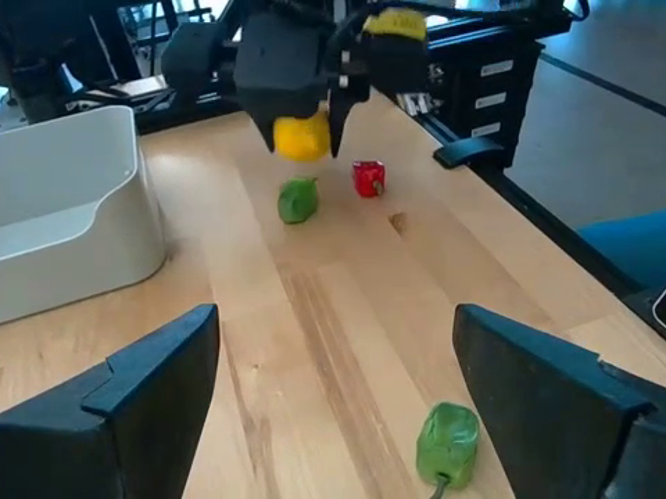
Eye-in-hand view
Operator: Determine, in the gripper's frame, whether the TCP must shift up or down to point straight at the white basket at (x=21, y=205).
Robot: Down.
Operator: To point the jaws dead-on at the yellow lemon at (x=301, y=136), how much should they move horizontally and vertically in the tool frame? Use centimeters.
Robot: Left by 0.8cm, then up by 2.5cm.
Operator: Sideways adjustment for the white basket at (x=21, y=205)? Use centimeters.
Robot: Left by 25.0cm.
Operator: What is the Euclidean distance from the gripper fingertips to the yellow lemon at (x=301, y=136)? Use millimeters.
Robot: 239mm.
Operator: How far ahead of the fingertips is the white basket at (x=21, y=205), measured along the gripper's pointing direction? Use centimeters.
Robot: 28.0cm.
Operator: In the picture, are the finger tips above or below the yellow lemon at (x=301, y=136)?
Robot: Below.
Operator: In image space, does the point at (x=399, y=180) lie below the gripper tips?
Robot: No.
